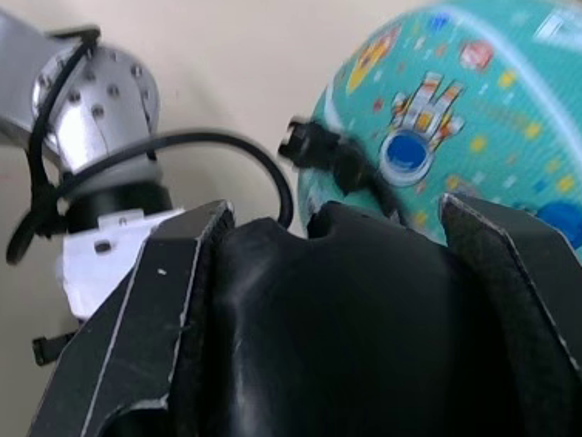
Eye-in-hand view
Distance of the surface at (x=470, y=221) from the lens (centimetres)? 8.6 cm
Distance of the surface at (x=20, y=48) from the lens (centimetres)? 27.5 cm
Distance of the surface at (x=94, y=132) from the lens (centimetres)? 26.9 cm
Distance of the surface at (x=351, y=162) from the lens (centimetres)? 21.9 cm
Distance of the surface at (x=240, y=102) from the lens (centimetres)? 40.4 cm
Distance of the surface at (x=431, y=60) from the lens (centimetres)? 23.3 cm
